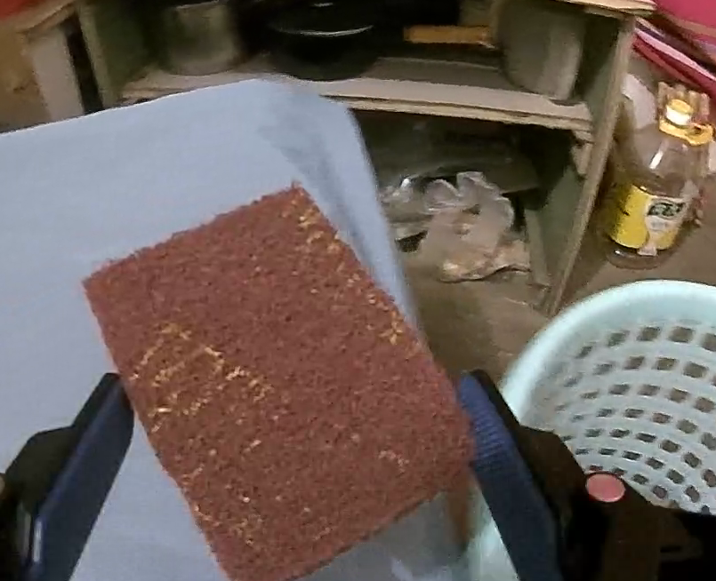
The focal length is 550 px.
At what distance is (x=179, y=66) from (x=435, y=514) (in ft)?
2.537

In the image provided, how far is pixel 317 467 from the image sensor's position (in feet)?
0.345

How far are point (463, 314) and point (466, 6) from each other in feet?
1.646

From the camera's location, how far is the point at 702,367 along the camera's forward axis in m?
0.287

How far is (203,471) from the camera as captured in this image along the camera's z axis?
103 mm

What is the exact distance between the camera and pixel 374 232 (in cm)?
36.5

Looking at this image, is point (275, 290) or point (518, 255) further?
point (518, 255)

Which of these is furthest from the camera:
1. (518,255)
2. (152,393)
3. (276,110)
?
(518,255)

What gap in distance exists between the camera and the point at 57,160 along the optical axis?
1.200 ft

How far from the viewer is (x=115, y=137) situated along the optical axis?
38.7cm

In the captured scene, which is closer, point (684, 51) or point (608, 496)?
point (608, 496)

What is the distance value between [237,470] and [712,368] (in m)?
0.301

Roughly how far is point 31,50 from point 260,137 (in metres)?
0.405

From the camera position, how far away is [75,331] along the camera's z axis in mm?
262

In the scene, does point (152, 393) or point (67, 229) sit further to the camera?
point (67, 229)

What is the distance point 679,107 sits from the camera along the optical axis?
32.12 inches

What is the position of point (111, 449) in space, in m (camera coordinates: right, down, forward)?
(-0.047, 0.032, 0.096)

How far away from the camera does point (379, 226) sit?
14.61 inches

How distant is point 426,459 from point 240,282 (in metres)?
0.058

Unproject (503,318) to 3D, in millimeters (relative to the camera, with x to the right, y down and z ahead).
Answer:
(251, 51, 919)

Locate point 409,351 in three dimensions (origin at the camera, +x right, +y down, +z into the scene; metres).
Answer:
(0.011, 0.013, 0.120)

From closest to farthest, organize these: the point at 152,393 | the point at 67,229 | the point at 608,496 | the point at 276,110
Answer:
the point at 608,496 < the point at 152,393 < the point at 67,229 < the point at 276,110

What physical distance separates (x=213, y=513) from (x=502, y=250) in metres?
0.907
